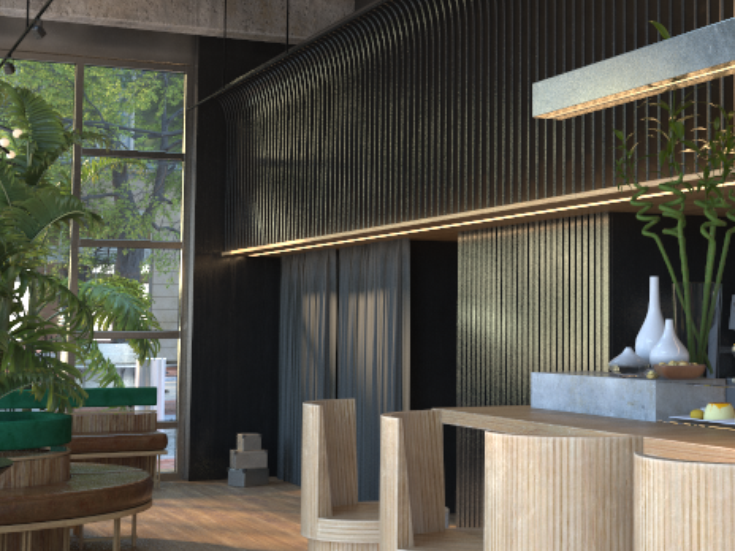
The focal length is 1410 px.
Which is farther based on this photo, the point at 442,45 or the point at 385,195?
the point at 385,195

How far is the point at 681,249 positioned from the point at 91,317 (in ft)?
16.4

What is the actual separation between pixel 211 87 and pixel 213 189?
3.06 ft

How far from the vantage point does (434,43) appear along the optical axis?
868 cm

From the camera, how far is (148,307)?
43.2 ft

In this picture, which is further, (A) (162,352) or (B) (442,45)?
(A) (162,352)

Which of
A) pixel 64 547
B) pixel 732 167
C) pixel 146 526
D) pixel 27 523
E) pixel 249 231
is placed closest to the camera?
pixel 732 167

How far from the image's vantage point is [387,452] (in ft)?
14.7

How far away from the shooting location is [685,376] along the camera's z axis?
507 centimetres

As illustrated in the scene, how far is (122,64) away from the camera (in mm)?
13103

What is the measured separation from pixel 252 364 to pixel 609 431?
346 inches

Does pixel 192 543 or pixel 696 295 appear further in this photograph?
pixel 192 543

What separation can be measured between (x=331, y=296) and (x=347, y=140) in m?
1.95

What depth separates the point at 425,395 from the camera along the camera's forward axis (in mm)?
10509

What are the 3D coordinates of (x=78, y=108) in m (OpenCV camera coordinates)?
(-2.54, -1.50, 12.96)

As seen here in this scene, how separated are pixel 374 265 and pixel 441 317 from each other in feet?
2.25

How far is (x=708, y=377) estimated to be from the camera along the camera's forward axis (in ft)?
17.7

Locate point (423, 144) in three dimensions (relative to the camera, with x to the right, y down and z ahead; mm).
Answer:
(353, -822, 8861)

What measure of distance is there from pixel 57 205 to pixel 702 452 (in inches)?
229

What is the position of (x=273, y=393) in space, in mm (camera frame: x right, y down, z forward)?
(-845, 1083, 13327)

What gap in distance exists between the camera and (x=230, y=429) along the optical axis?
13176 millimetres

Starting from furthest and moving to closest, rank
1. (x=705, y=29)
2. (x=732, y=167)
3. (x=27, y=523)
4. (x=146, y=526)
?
(x=146, y=526) → (x=27, y=523) → (x=732, y=167) → (x=705, y=29)

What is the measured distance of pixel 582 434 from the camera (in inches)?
190
